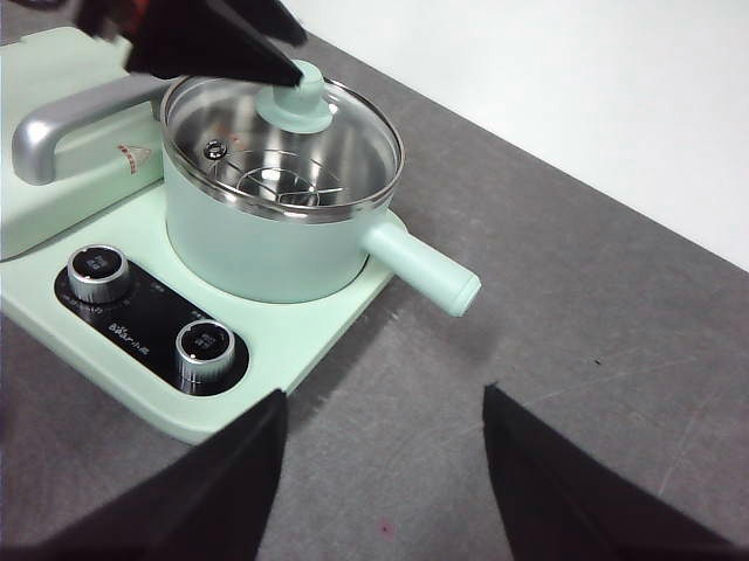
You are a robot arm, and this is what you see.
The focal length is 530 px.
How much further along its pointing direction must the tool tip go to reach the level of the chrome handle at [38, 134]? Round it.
9 in.
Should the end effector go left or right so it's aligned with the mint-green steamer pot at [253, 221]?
Left.
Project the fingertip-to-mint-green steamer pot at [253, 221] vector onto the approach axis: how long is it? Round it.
8 in.
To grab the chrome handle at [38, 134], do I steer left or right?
Left.
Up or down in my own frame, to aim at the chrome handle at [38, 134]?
Up.
